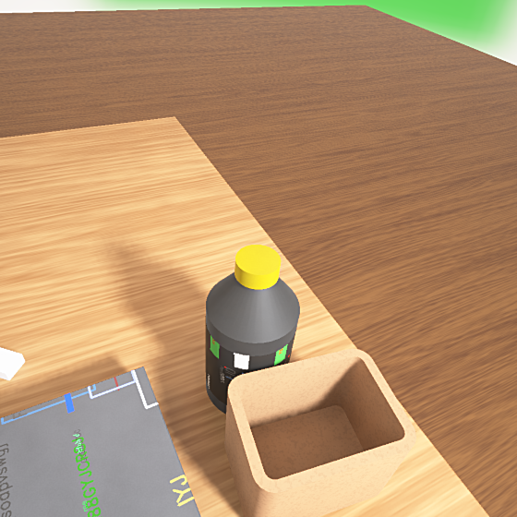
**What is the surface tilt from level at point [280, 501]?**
90°.

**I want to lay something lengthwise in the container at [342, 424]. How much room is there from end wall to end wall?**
3.7 in.

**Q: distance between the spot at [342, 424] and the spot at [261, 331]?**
4.9 in.

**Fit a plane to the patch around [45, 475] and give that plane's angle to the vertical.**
90°.

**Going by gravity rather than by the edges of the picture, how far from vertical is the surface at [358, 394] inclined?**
0°.

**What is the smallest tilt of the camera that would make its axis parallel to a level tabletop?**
42°.

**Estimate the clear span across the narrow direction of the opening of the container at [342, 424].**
2.5 in.

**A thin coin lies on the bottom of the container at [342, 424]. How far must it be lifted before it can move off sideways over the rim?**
2.7 in.

